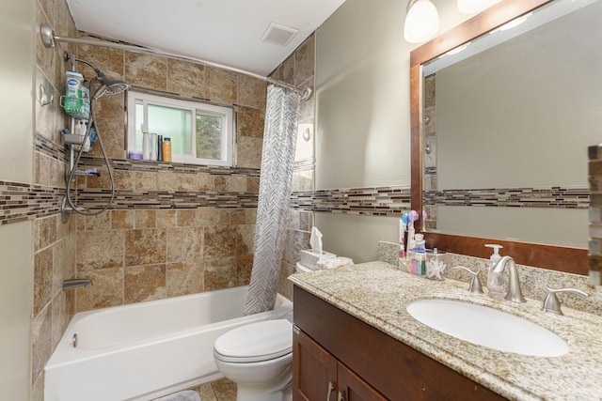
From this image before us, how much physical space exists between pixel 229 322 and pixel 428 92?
1.85 metres

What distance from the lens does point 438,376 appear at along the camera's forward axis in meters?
0.56

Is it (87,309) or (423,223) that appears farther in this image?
(87,309)

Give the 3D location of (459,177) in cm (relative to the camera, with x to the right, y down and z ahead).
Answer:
(66, -9, 111)

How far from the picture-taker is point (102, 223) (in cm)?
212

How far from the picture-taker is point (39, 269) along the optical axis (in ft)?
4.20

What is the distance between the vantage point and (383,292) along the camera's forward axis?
92 cm

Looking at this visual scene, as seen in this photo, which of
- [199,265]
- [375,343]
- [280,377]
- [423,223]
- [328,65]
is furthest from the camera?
[199,265]

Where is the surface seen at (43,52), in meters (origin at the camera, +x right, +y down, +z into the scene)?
(-1.33, -0.77, 1.37)

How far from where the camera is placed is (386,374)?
683mm

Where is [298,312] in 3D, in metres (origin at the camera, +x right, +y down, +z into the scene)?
(-0.01, 0.46, 1.08)

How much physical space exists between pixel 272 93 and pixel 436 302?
72.5 inches

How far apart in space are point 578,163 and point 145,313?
2.78 meters

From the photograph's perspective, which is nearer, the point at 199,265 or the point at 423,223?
the point at 423,223

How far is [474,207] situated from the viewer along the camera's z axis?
1056 mm

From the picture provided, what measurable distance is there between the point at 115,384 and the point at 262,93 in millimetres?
2603

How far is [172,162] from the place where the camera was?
2355 mm

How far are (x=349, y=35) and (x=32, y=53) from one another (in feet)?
5.49

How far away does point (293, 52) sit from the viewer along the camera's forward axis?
92.9 inches

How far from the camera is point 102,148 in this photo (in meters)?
1.92

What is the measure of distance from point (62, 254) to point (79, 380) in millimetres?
752

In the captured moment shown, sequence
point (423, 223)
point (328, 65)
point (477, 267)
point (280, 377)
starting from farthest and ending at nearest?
point (328, 65)
point (280, 377)
point (423, 223)
point (477, 267)
